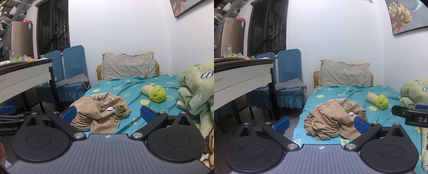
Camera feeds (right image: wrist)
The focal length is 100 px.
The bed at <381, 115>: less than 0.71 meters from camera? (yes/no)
Yes.
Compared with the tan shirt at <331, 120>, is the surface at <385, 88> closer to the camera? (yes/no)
No.
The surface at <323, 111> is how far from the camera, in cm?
43 centimeters.
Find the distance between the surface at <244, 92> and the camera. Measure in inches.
18 inches.
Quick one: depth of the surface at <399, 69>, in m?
0.96 meters.
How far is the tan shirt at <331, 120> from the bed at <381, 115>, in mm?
366 millimeters.
